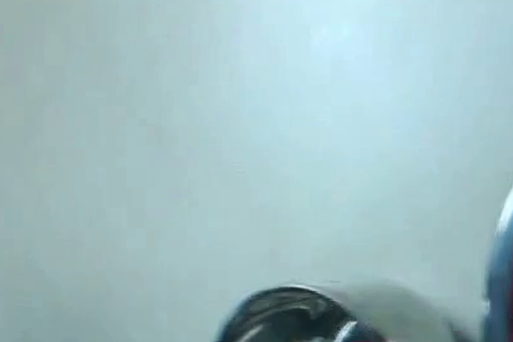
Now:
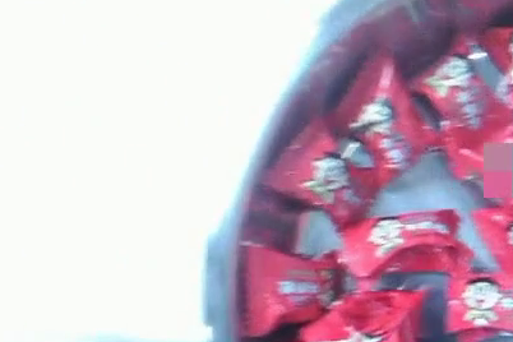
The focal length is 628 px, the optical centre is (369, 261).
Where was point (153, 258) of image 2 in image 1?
[446, 228]
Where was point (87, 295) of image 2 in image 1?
[384, 250]
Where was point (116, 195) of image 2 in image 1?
[426, 167]
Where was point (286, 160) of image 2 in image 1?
out of view
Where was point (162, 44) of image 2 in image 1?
[497, 34]
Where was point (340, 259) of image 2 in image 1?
out of view
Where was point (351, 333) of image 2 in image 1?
out of view
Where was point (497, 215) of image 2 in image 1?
out of view
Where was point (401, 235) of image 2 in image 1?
out of view
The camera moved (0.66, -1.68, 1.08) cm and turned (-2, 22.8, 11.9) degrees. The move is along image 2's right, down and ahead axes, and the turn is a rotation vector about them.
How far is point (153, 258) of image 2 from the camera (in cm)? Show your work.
In image 1: (446, 228)
Lens distortion: small
With the camera's turn undone = (446, 228) rotated by (2, -22.8, -11.9) degrees = (182, 215)
Disparity in y = 215 - 258 = -43 px
Pixels from centre = 215 - 261 = -46 px
Depth = (focal length * move down - pixels from centre * move ahead) / disparity = (628 * (-1.68) - (-46) * 1.08) / (-43) = (-1055.04 - (-49.68)) / (-43) = -1005.36 / (-43) = 23.4 cm
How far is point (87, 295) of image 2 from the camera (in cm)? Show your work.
In image 1: (384, 250)
Lens distortion: small
With the camera's turn undone = (384, 250) rotated by (2, -22.8, -11.9) degrees = (119, 251)
Disparity in y = 251 - 295 = -44 px
Pixels from centre = 251 - 261 = -10 px
Depth = (focal length * move down - pixels from centre * move ahead) / disparity = (628 * (-1.68) - (-10) * 1.08) / (-44) = (-1055.04 - (-10.8)) / (-44) = -1044.24 / (-44) = 23.7 cm
